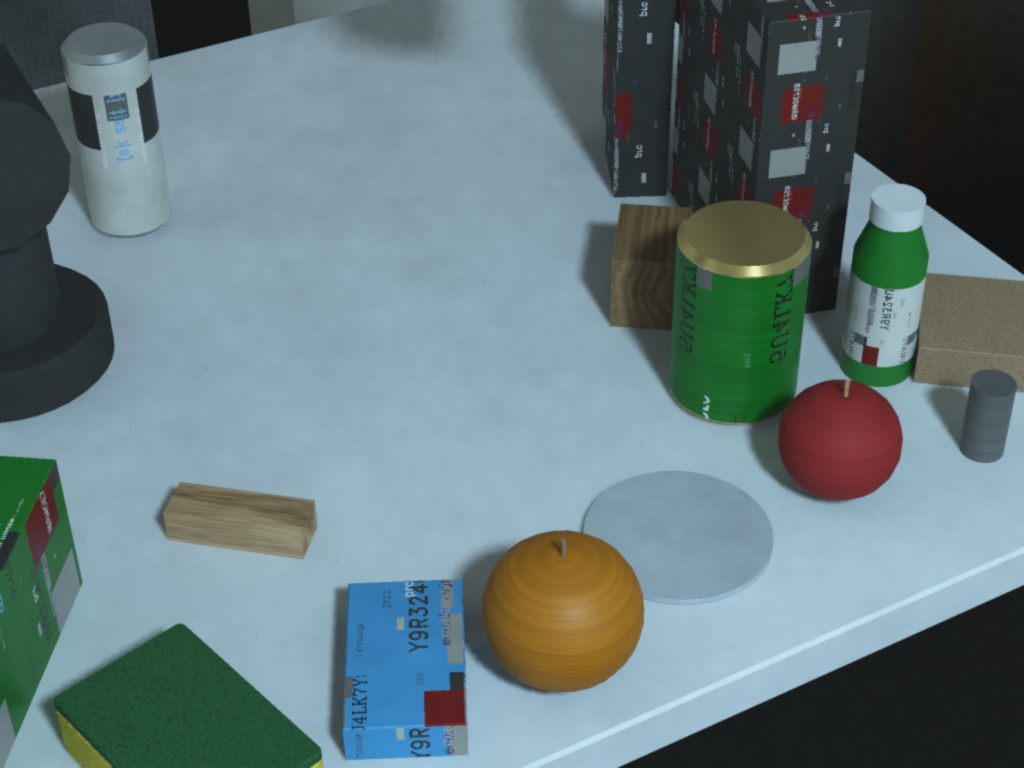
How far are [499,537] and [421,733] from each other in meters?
0.156

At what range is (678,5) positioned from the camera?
3.555 meters

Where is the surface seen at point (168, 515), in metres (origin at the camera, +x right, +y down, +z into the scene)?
(-0.181, 0.069, 0.954)

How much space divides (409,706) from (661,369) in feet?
1.037

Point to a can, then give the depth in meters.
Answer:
[738,311], 0.983 meters

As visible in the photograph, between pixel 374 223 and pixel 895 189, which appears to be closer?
pixel 895 189

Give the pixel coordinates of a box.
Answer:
[405, 670]

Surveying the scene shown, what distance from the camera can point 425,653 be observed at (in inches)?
34.19

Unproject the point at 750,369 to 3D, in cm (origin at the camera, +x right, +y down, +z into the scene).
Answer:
(13.3, -0.8, 100.7)

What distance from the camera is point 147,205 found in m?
1.184

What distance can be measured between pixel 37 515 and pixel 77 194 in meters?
0.425

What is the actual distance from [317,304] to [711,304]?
275 millimetres

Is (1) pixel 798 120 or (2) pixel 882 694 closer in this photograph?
(1) pixel 798 120

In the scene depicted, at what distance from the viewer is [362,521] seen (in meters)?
0.976

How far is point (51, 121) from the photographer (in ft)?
3.152

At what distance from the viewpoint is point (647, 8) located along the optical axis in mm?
1143

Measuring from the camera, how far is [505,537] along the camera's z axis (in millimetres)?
965

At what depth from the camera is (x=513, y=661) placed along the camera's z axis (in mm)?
848

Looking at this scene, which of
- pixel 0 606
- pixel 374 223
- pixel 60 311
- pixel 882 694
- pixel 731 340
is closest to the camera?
pixel 0 606
